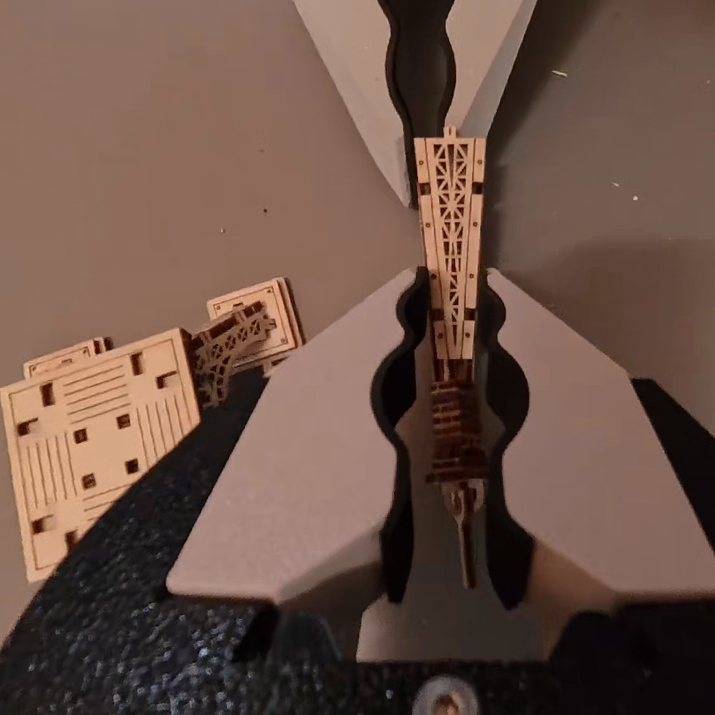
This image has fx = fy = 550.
I'd like to know which is nearer the camera: the surface at (42, 77) or the surface at (280, 449).
=> The surface at (280, 449) is closest.
Tell me: the surface at (85, 135) or the surface at (565, 138), which is nearer the camera?
=> Pretty sure it's the surface at (565, 138).
How distant is the surface at (280, 449) from the surface at (85, 135)? Answer in millimeters.
=> About 169 millimeters, straight-line.
Tell me how far into the scene the surface at (45, 559) sits, measured from the camera. Answer in millimeters.
=> I'd estimate 143 millimeters.
Find the distance between the surface at (22, 296) and the camera. Answer in millimeters.
=> That's 200 millimeters.
What is the depth value of the surface at (26, 192)? Answer in millimeters.
=> The camera is 206 millimeters from the surface at (26, 192).
How far do you reckon the surface at (42, 77) is from the surface at (45, 559)? Answer in millimeters.
=> It's about 166 millimeters.
